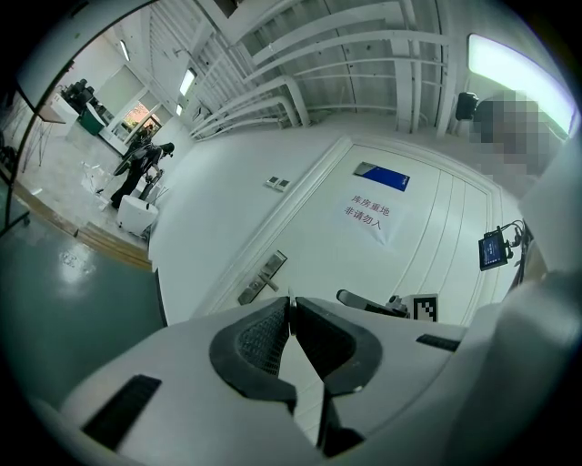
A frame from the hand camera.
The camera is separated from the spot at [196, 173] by 1959 millimetres.
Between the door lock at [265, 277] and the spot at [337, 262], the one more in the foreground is the spot at [337, 262].
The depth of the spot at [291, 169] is 922 millimetres.
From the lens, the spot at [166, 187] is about 2855 millimetres away.
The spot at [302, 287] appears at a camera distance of 552 millimetres.
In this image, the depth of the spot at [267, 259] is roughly 674 millimetres.
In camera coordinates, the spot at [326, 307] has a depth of 82 millimetres.
